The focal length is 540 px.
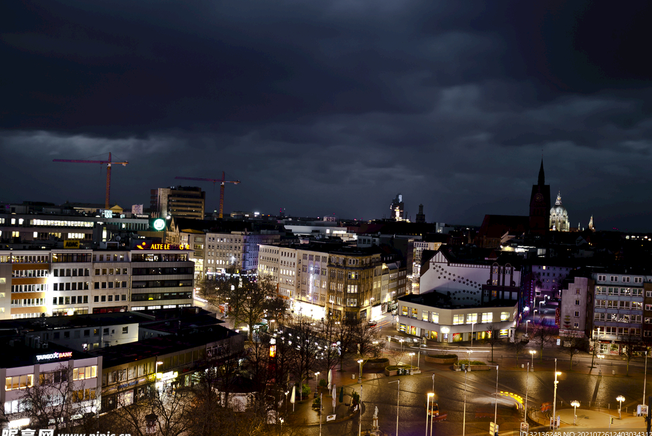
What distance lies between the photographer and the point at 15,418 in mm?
42323

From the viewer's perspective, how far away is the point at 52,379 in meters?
44.2

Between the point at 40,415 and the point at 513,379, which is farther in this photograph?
the point at 513,379

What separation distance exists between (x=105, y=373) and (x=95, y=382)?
3.86 ft

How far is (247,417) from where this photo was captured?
4507cm

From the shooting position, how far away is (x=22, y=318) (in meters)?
74.2

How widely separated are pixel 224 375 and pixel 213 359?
19.7ft

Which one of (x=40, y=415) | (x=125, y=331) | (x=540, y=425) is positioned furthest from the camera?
(x=125, y=331)

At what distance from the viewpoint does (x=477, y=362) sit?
75.0 meters

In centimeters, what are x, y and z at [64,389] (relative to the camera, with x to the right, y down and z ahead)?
(-2147, 1405, 4406)

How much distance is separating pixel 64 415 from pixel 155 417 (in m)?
6.27

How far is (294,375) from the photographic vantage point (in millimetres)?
65939

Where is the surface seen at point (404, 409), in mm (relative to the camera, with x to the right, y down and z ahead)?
(8213, 19958, 55736)

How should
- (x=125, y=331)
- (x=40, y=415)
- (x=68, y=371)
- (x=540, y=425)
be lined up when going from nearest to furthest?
(x=40, y=415)
(x=68, y=371)
(x=540, y=425)
(x=125, y=331)

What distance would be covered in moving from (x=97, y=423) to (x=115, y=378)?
10.9m

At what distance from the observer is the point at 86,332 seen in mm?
61332

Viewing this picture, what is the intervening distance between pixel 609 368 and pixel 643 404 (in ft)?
63.9

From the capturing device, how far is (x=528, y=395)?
6185 centimetres

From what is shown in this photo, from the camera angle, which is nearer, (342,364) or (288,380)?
(288,380)

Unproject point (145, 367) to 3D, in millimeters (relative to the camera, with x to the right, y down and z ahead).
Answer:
(-17469, 14487, 52020)

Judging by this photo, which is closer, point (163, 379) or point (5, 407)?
point (5, 407)

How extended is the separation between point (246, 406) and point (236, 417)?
337 inches

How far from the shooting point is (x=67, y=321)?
214 feet
